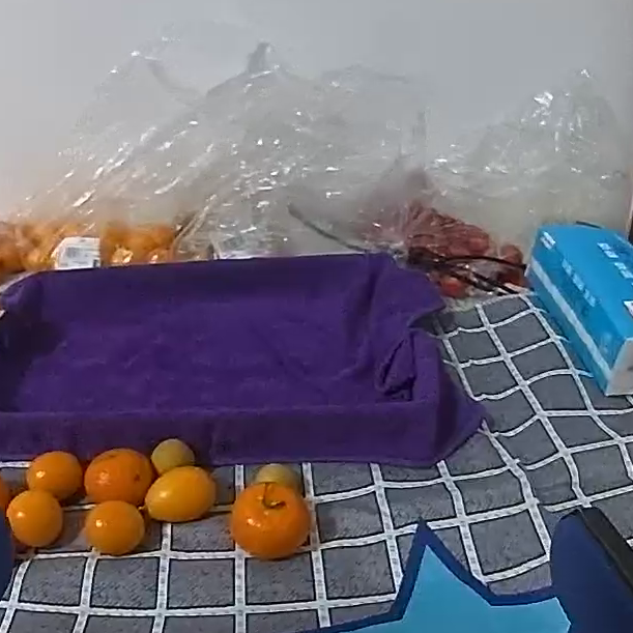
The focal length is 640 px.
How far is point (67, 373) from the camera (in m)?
0.490
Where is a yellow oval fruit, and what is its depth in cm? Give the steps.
Location: (186, 489)
Endpoints: (146, 493), (216, 493)
Span in the image = 216 - 146 = 70 px
Actual span: about 4.0 cm
Depth = focal length * actual span / span in the image = 640 * 4.0 / 70 = 36.6 cm
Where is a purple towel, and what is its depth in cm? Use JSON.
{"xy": [256, 357], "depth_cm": 49.3}
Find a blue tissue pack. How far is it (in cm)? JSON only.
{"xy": [624, 325], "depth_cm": 40.1}
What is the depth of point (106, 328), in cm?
54.1
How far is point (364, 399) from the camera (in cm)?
44.4
